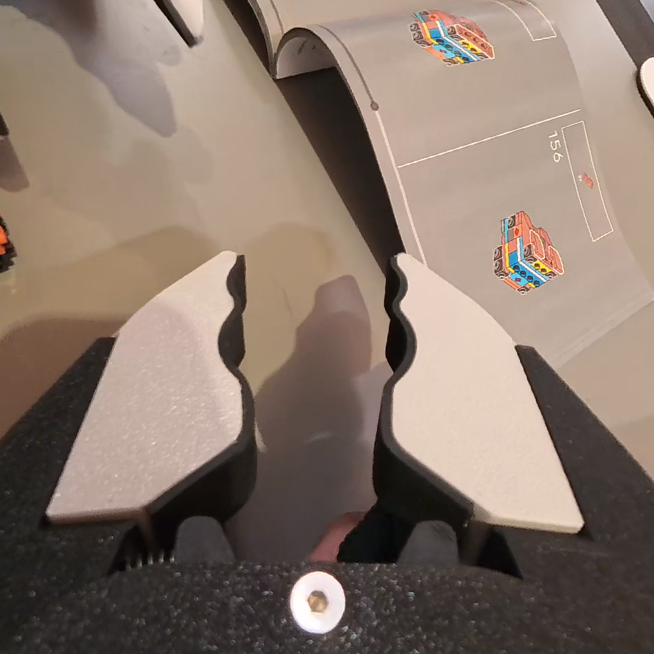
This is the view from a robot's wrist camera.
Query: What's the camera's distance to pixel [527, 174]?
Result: 19.0 centimeters
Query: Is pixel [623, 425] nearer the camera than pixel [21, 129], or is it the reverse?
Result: pixel [21, 129]
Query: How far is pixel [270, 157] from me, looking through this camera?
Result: 17.8 centimeters
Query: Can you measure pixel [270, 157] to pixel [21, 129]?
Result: 8.8 centimeters
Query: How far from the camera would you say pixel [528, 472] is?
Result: 7.2 centimeters
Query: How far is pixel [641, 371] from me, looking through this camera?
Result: 20.8 centimeters
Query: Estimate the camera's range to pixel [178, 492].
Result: 6.7 centimeters
